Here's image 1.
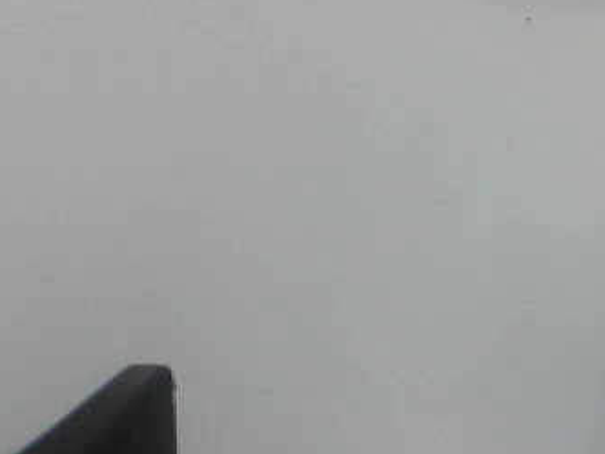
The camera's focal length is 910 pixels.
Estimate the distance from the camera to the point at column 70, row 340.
The distance between the lens and the point at column 70, row 340 is 14.9 inches.
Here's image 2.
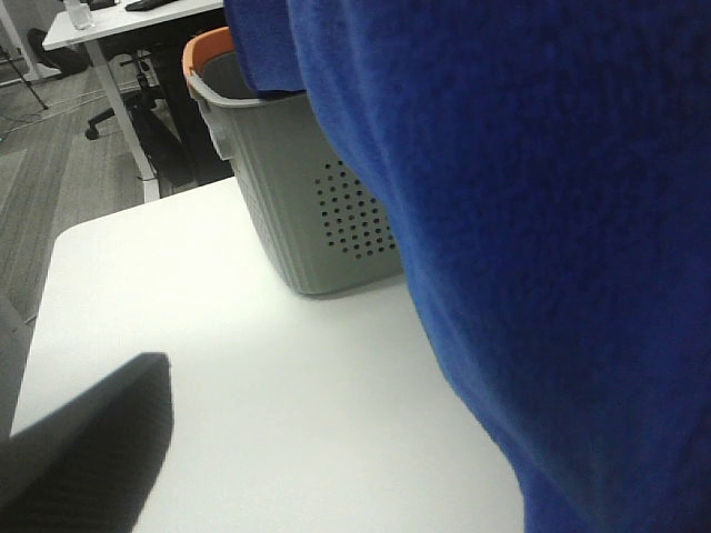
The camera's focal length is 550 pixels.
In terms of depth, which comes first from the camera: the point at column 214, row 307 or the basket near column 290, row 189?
Of the point at column 214, row 307 and the basket near column 290, row 189, nearest the camera position is the basket near column 290, row 189.
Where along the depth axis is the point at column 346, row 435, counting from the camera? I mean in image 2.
The estimated depth of the point at column 346, row 435 from the camera is 13.6 inches.
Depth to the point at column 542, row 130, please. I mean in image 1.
Seen from the camera, the point at column 542, row 130 lies at a depth of 16.4 inches.
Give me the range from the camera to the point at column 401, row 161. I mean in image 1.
The point at column 401, row 161 has a depth from the camera of 16.3 inches.
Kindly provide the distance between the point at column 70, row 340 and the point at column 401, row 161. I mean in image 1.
The Euclidean distance from the point at column 70, row 340 to the point at column 401, row 161 measures 6.3 inches.
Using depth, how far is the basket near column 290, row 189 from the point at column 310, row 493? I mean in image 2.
A straight line from the basket near column 290, row 189 to the point at column 310, row 493 would be 7.4 inches long.
